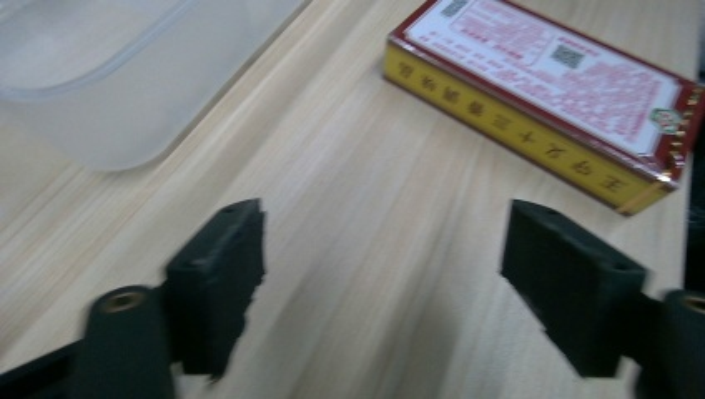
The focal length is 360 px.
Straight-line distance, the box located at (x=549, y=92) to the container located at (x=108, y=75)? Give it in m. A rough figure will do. 0.15 m
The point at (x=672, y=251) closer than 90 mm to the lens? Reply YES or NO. NO
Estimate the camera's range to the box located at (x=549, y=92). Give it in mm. 139 mm
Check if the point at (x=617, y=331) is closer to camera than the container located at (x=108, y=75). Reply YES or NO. YES
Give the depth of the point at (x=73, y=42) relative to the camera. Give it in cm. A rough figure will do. 17 cm
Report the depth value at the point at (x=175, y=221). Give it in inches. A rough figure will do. 5 in
